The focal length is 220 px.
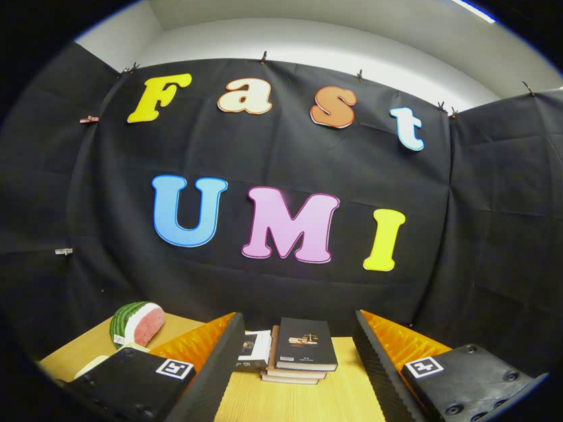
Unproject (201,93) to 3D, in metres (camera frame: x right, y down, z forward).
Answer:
(-0.387, -0.635, 0.855)

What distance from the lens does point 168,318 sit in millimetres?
694

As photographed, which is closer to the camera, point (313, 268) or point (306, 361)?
point (306, 361)

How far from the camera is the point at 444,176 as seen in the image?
90.4 centimetres

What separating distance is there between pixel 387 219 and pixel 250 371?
0.854 metres

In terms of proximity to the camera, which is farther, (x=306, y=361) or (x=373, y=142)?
(x=373, y=142)

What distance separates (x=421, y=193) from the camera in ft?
2.937

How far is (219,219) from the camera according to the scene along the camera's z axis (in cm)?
84.9

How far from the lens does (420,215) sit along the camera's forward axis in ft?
2.932

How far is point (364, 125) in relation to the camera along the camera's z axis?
88.6 centimetres

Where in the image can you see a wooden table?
(297, 412)

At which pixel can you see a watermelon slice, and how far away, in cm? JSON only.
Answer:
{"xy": [137, 324], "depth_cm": 48.0}

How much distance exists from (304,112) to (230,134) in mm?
330

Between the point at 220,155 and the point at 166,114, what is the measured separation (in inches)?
15.83

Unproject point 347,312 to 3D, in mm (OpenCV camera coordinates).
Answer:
(294, 528, 871)

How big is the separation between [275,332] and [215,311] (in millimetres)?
360

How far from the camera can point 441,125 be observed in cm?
90.2

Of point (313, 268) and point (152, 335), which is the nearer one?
point (152, 335)

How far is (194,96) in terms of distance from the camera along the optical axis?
2.798 feet
